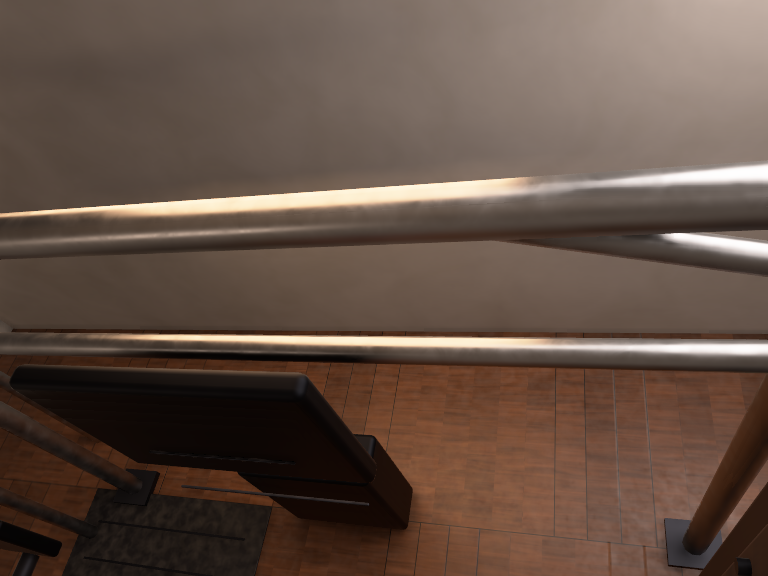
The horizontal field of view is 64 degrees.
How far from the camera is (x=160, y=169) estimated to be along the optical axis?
230.1 cm

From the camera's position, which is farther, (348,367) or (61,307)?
(61,307)

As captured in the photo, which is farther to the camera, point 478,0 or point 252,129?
point 252,129

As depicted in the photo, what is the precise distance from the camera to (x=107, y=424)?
1408 mm

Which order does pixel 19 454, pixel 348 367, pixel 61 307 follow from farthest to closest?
pixel 61 307
pixel 19 454
pixel 348 367

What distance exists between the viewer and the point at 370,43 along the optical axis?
170.2 cm

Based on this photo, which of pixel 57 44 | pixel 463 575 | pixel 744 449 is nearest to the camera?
pixel 744 449

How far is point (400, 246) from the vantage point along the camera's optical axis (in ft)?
8.06

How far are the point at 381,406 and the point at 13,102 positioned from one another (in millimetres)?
1889

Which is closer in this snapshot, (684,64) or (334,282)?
(684,64)

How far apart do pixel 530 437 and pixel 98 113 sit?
2072 mm

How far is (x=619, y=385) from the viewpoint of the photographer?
2588mm

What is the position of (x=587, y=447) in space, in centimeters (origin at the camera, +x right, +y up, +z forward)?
(82.7, -64.8, 247.7)

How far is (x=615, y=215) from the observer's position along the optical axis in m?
0.80

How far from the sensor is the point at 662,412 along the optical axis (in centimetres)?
247.7

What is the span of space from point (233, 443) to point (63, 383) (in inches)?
14.76

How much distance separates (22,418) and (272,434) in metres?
1.51

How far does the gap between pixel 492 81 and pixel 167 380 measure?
1.20 m

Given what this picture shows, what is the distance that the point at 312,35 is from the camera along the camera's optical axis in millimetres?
1711

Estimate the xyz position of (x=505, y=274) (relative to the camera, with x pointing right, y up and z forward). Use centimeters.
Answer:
(49.8, 5.5, 249.9)

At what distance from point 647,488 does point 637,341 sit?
146.4 centimetres

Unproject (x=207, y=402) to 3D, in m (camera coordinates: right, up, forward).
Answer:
(-0.340, -0.221, 1.175)

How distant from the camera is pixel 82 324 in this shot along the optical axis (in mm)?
3587
